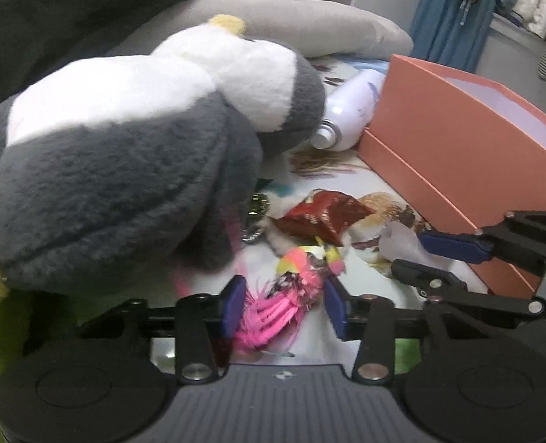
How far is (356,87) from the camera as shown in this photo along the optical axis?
1.014 ft

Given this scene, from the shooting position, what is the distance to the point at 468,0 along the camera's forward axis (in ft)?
3.753

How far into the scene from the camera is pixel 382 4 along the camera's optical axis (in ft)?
4.870

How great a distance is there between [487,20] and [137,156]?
2.362 m

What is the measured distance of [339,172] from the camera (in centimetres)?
28.5

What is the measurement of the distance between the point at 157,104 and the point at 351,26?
0.577m

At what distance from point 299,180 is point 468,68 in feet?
7.285

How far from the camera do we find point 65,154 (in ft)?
0.289

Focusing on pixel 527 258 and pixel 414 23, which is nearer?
pixel 527 258

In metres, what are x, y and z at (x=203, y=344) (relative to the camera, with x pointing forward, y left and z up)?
(0.074, 0.019, -0.033)

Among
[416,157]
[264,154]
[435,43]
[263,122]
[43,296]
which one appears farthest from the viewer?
[435,43]

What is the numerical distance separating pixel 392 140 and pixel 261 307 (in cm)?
21.4

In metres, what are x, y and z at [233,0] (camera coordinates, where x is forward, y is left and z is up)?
(0.343, 0.060, 0.316)

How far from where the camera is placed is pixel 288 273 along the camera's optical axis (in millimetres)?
152

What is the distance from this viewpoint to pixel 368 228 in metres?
0.233

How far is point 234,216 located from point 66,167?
106 millimetres

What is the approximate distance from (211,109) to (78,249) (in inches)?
4.17

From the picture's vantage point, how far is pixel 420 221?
252 millimetres

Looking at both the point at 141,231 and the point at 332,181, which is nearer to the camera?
the point at 141,231

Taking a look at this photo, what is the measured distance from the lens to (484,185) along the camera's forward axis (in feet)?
0.630

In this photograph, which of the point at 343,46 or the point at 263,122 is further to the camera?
the point at 343,46

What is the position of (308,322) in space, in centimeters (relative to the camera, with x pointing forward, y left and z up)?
(16.7, -2.0, -5.9)

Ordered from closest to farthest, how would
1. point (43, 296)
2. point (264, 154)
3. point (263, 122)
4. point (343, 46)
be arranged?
point (43, 296) < point (263, 122) < point (264, 154) < point (343, 46)
